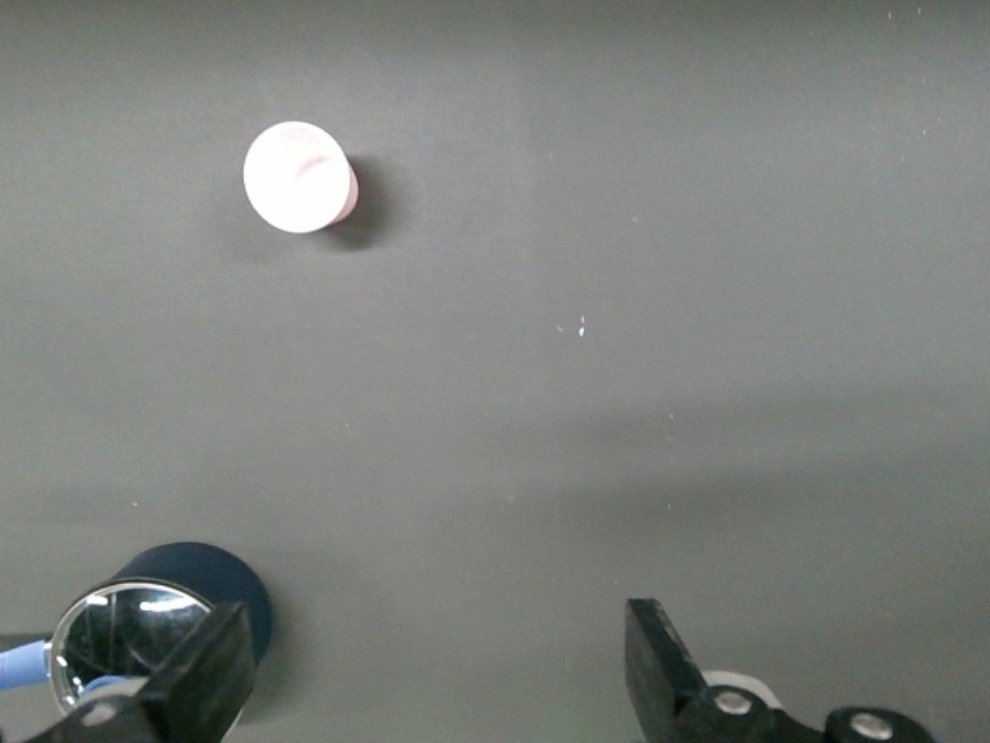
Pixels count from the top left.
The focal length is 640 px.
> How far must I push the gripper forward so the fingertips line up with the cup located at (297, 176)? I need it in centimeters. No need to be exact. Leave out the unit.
34
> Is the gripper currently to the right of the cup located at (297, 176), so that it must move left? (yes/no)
yes
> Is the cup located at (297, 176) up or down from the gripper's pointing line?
up
